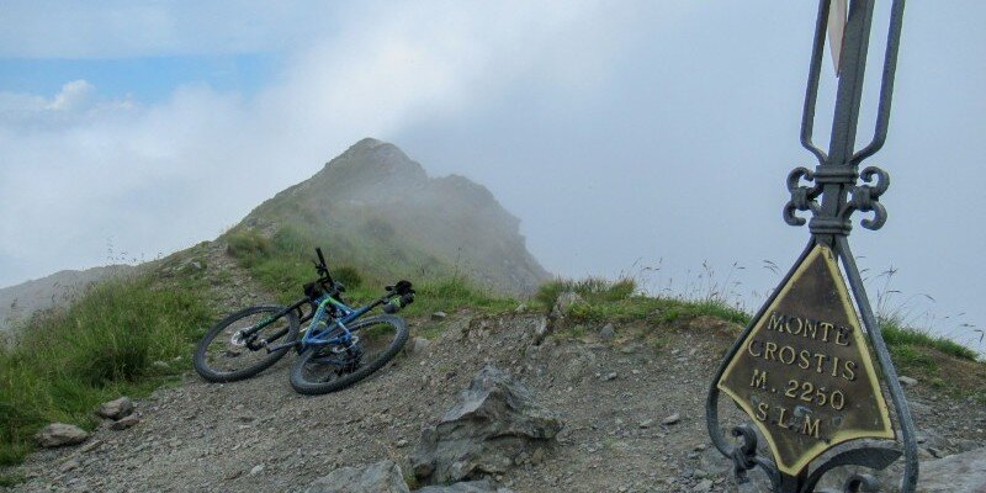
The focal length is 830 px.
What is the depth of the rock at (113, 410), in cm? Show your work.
Opposite edges: (97, 415), (133, 403)
True span ≈ 37.3 cm
Span in pixels = √((133 - 97)² + (415 - 403)²) = 38 px
Depth = focal length · true span / span in pixels = 830 · 37.3 / 38 = 814.7 cm
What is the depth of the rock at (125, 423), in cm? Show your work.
Opposite edges: (110, 428), (139, 417)
True span ≈ 30.3 cm
Span in pixels = √((139 - 110)² + (428 - 417)²) = 31 px
Depth = focal length · true span / span in pixels = 830 · 30.3 / 31 = 811.3 cm
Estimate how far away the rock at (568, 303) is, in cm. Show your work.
Opposite edges: (555, 311), (579, 293)
True span ≈ 28.3 cm
Span in pixels = √((579 - 555)² + (311 - 293)²) = 30 px
Depth = focal length · true span / span in pixels = 830 · 28.3 / 30 = 783.0 cm
